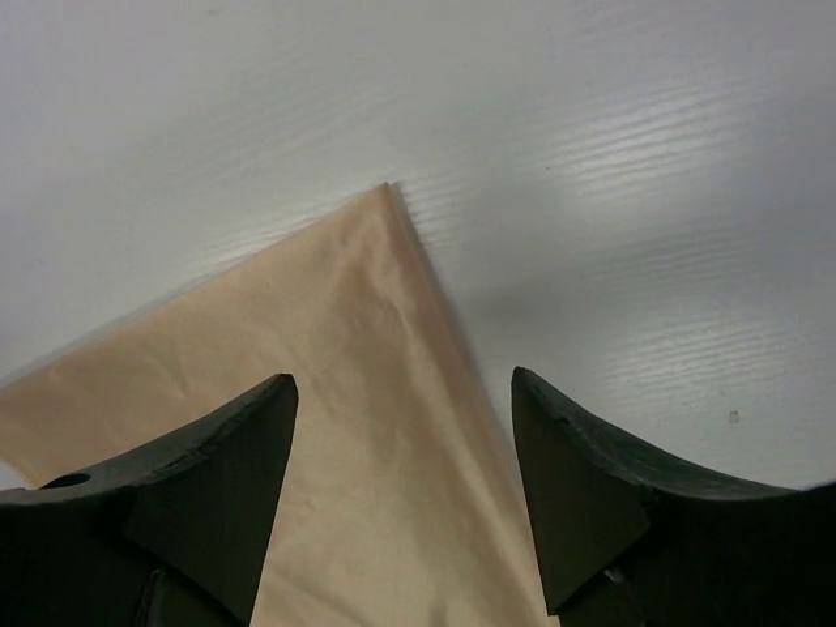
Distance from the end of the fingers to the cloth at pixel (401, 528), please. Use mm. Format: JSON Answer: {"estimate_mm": 125}
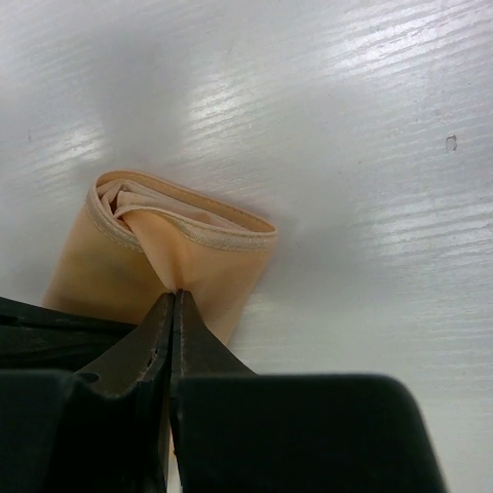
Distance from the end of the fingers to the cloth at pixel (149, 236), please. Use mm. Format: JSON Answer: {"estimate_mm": 26}
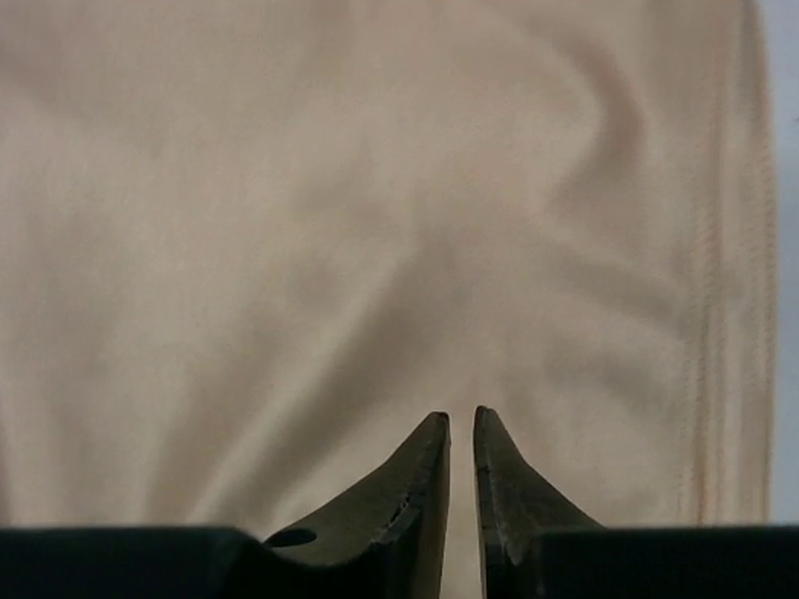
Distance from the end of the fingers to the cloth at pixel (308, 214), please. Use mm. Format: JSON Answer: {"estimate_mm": 85}
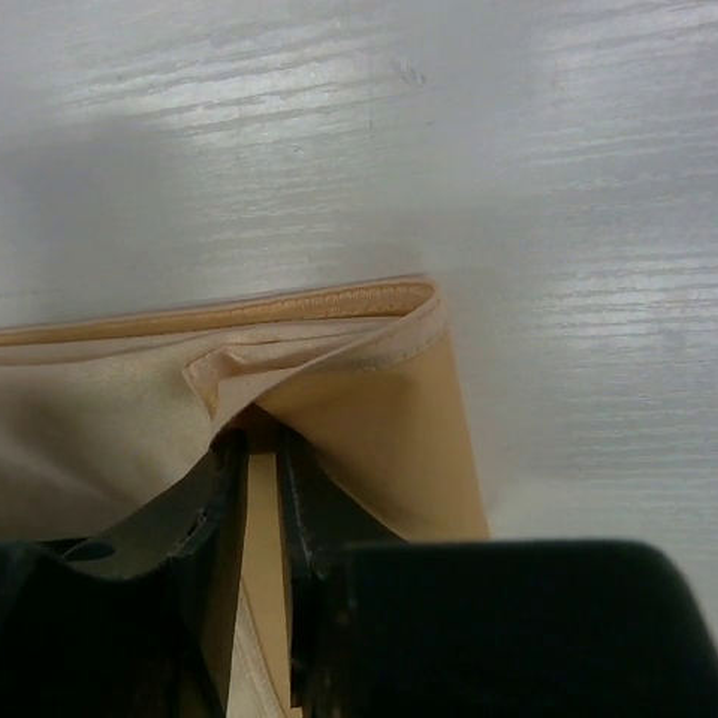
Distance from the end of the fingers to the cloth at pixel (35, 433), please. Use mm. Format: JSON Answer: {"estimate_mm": 68}
